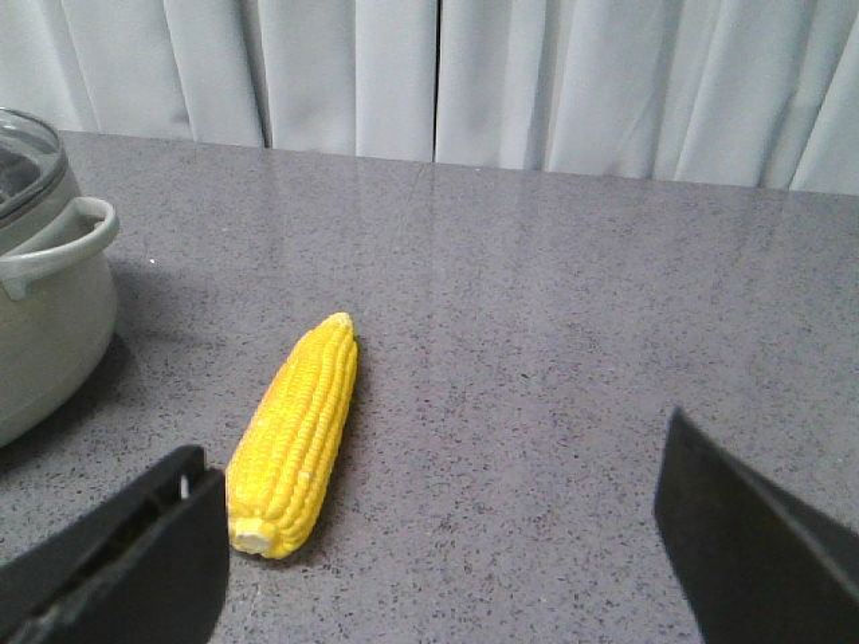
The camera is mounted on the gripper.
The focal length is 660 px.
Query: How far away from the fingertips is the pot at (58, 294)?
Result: The gap is 12.7 inches.
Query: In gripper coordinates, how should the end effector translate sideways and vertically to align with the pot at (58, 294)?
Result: Go 8.1 inches left and 2.0 inches down.
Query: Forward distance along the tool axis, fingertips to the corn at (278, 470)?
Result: 6.8 inches in the pointing direction.
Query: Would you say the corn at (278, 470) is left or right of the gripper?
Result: It's left for the corn at (278, 470).
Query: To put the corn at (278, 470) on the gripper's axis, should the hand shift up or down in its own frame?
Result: Move the gripper down.
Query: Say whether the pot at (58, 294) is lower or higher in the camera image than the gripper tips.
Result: In the camera image, the pot at (58, 294) appears higher than the gripper tips.
